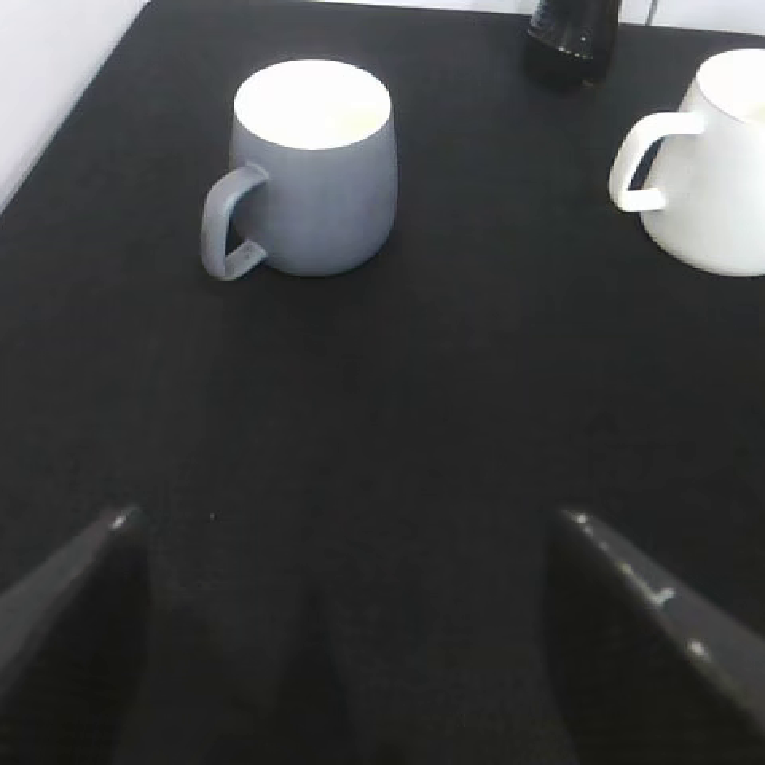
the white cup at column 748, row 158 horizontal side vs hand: Right
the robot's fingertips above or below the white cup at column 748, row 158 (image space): Below
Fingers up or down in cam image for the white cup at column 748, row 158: Up
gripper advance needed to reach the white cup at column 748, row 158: 11.2 in
